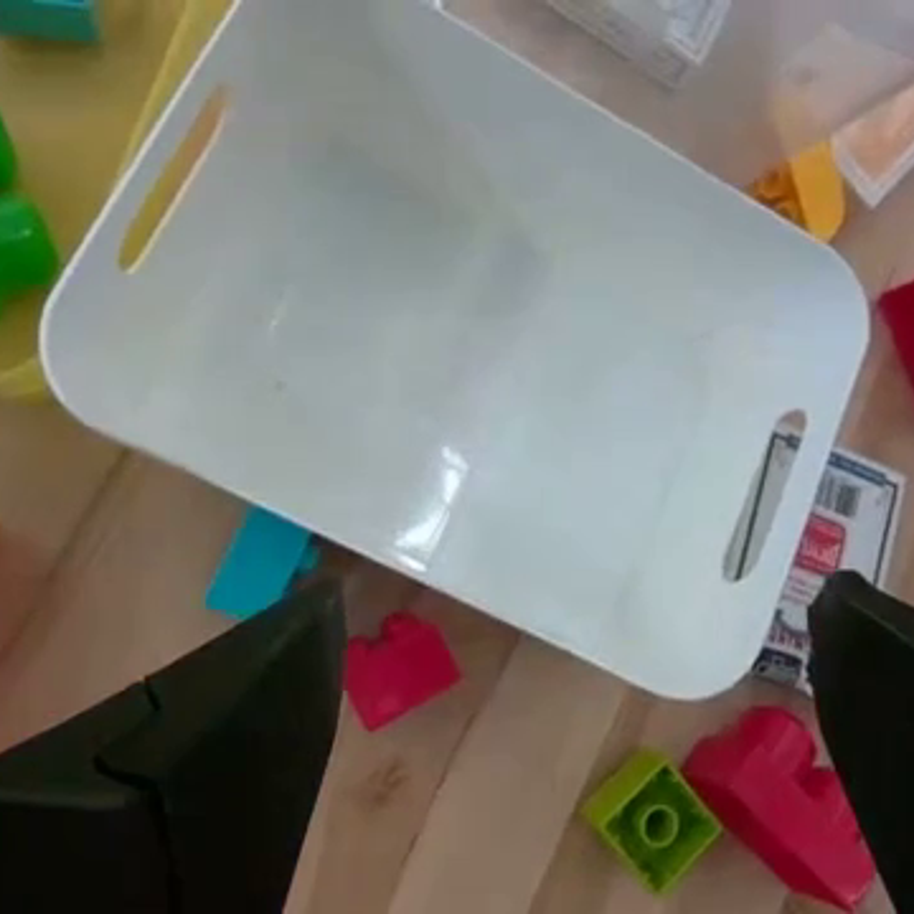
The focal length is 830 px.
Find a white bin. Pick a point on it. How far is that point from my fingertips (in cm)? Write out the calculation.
Where the fingertips would meet: pixel (574, 608), depth ≈ 11.0 cm
White bin: pixel (468, 331), depth ≈ 29.2 cm
Ahead = object depth − fingertip depth = 29.2 − 11.0 = 18.2 cm
Right of the fingertips ≈ -2.0 cm
Down from the fingertips ≈ -6.6 cm
Straight-line distance = √(ahead² + right² + down²) = √(18.2² + (-2.0)² + (-6.6)²) = 19.5 cm
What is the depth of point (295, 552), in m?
0.240
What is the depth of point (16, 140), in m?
0.261
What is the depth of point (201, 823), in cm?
6.6
